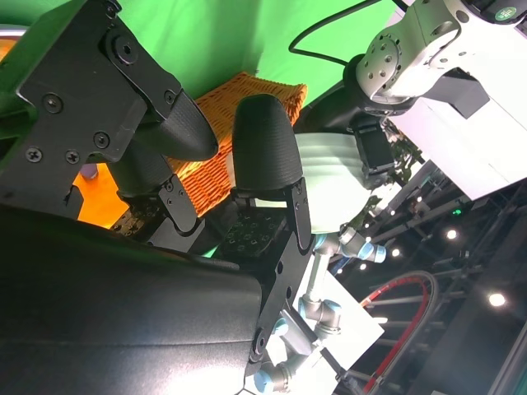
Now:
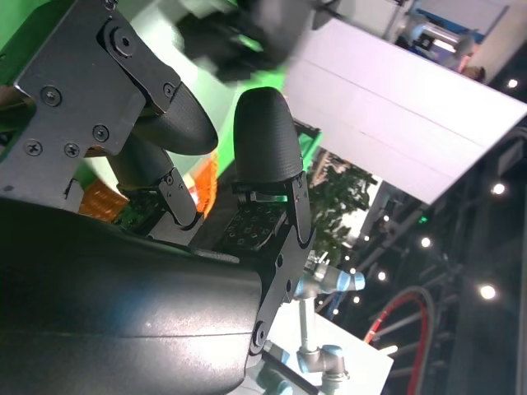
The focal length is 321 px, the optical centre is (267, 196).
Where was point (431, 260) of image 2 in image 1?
[450, 252]
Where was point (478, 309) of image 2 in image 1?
[480, 312]
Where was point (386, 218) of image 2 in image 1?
[419, 199]
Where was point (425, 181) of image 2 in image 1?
[476, 176]
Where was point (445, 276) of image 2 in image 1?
[458, 272]
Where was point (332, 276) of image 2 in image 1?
[357, 242]
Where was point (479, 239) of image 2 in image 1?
[509, 248]
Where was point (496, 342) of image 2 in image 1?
[486, 345]
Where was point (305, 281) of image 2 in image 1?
[328, 239]
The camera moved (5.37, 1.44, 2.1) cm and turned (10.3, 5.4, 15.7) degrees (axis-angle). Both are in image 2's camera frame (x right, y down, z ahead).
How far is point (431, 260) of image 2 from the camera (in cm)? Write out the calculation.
Same point in image 1: (450, 252)
Lens distortion: small
Without the rotation = (450, 252) rotated by (-10.3, -5.4, -15.7) degrees = (433, 261)
Parallax in x = 433 - 431 = 2 px, too small to triangulate
Depth ≈ 488.2 cm
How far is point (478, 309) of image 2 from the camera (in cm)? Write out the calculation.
Same point in image 1: (480, 312)
Lens distortion: small
Without the rotation = (480, 312) rotated by (-10.3, -5.4, -15.7) degrees = (482, 311)
Parallax in x = 482 - 478 = 4 px, too small to triangulate
Depth ≈ 346.3 cm
